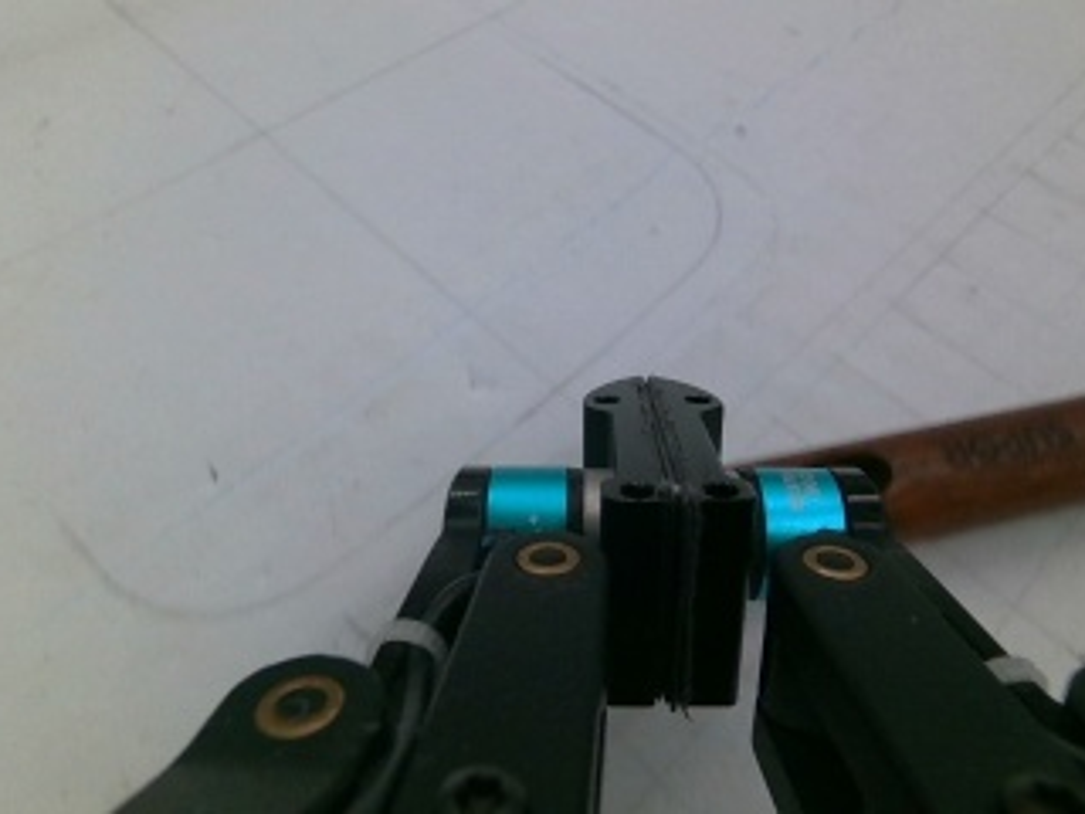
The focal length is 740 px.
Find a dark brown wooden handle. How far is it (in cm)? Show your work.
Position in the image: (971, 473)
Opposite edges: (1023, 411), (1042, 508)
Apparent span = √((1042 − 1023)² + (508 − 411)²) = 99 px
Actual span ≈ 1.6 cm
Depth = focal length × actual span / apparent span = 740 × 1.6 / 99 = 12.0 cm
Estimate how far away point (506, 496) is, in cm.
7.7
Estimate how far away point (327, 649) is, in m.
0.11
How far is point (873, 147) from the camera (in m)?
0.17
